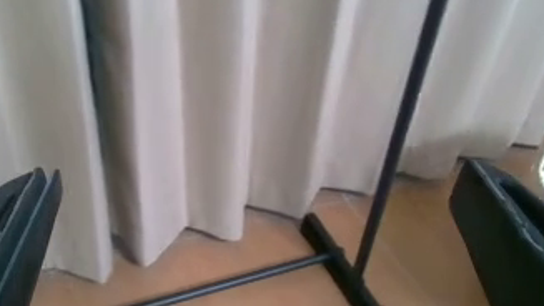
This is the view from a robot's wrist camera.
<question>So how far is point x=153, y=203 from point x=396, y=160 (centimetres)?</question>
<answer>They're about 42.8 centimetres apart.</answer>
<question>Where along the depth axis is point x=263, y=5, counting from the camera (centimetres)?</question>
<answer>That's 93.4 centimetres.</answer>
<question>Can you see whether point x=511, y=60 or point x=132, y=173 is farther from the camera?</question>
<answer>Farther: point x=511, y=60</answer>
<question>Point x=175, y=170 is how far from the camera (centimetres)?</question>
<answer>Its depth is about 100.1 centimetres.</answer>
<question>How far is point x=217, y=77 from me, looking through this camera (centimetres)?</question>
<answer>Depth: 90.2 centimetres.</answer>
